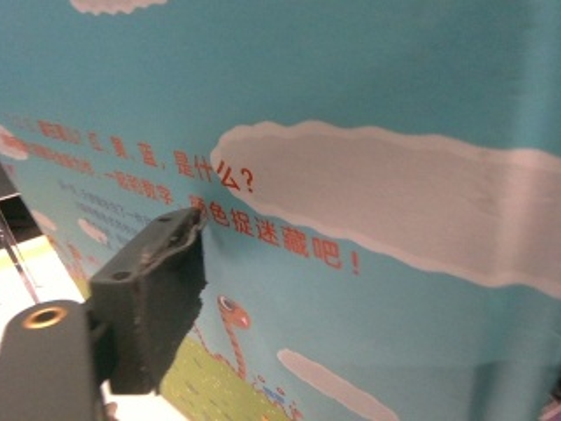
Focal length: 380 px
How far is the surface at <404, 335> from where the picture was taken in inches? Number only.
3.6
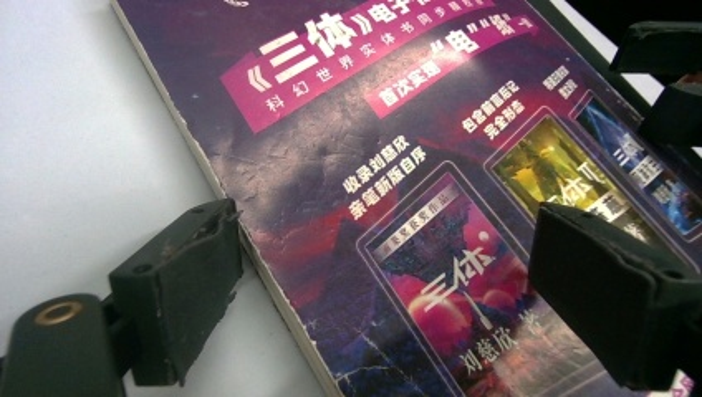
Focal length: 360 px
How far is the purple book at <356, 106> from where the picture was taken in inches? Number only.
5.3
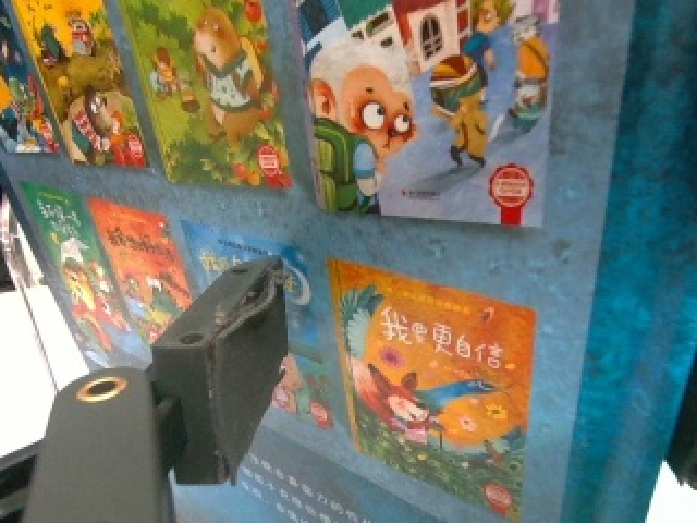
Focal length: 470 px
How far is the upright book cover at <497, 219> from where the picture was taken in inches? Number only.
2.7
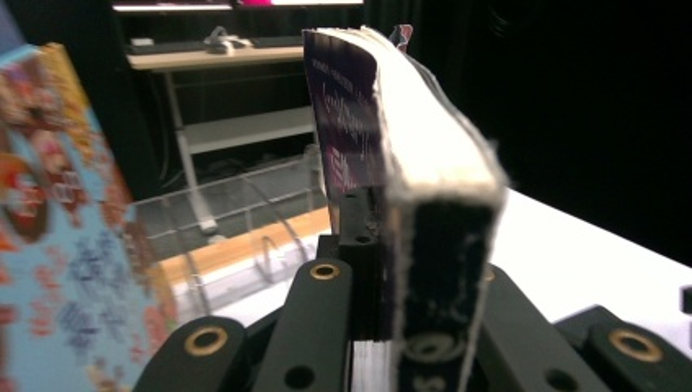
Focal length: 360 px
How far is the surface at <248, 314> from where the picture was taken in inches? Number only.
15.8
